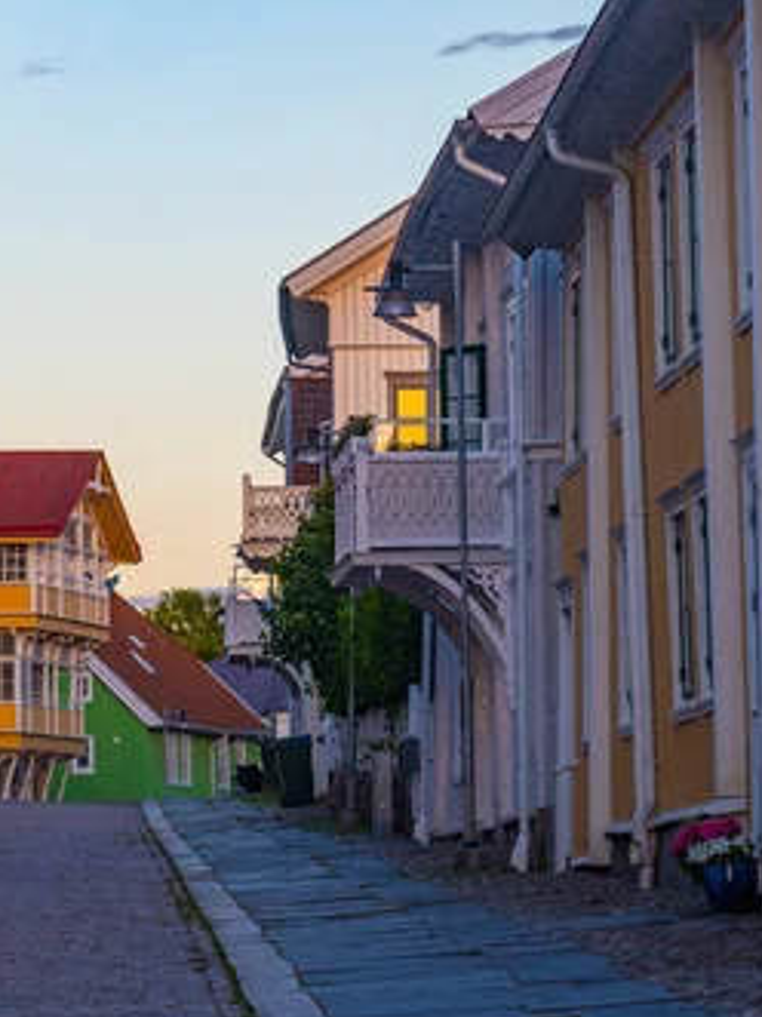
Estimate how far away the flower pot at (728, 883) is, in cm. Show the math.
Endpoints: (700, 883), (758, 883)
Physical size: about 32.6 cm
Apparent size = 758 - 700 = 58 px
Focal length: about 3610 px
Distance = focal length * physical size / apparent size = 3610 * 32.6 / 58 = 2029.1 cm
